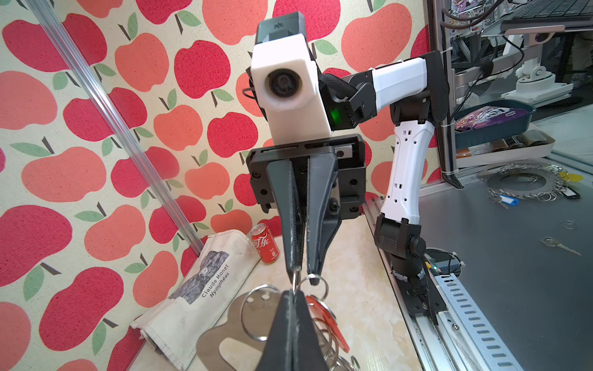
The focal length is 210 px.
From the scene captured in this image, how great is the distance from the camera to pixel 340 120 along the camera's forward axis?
0.865 feet

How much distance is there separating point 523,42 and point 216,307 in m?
1.042

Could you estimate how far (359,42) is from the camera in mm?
581

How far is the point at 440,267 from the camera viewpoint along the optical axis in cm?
46.8

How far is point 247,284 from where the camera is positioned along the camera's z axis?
0.646 m

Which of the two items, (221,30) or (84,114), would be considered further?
(84,114)

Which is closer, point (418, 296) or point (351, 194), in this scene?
point (351, 194)

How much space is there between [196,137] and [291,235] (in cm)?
72.7

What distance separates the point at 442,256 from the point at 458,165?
1.228 feet

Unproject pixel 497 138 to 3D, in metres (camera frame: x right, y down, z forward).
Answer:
(0.651, -0.127, 0.656)

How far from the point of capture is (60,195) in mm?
563

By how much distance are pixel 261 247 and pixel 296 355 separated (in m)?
0.622

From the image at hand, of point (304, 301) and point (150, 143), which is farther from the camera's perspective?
point (150, 143)

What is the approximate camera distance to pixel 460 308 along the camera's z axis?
1.288 ft

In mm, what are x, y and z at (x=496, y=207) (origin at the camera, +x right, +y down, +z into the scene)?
(538, 65, 545)

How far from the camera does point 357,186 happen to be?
0.184m

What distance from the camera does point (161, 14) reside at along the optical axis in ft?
1.969

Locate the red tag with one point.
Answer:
[326, 318]
